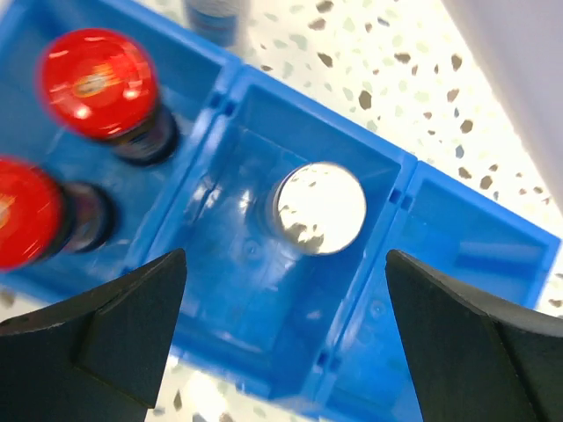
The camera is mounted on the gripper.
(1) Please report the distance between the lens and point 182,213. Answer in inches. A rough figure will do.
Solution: About 10in.
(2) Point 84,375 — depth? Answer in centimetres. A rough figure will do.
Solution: About 8cm.
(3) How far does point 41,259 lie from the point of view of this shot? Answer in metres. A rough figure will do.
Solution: About 0.21m.
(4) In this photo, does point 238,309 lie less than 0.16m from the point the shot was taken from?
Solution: No.
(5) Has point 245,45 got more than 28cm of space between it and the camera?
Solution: Yes.
